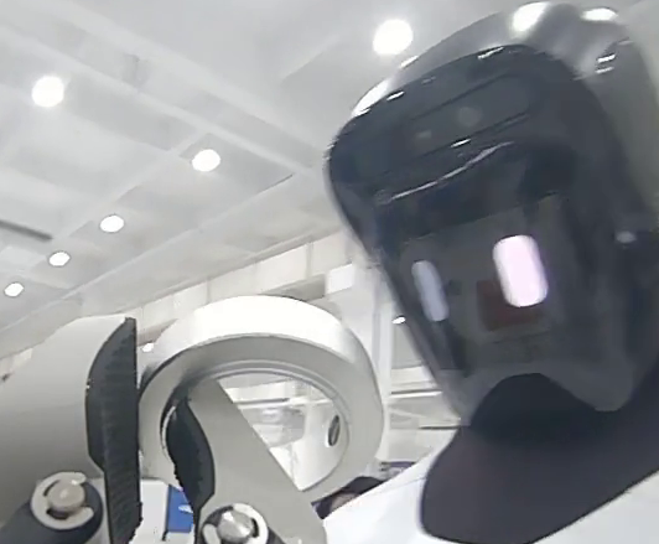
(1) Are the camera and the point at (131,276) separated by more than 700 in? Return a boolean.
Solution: False
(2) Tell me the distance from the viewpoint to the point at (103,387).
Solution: 10.1 cm
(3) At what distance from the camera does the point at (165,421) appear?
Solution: 11.9 cm
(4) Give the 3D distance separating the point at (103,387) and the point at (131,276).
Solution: 856.6 cm
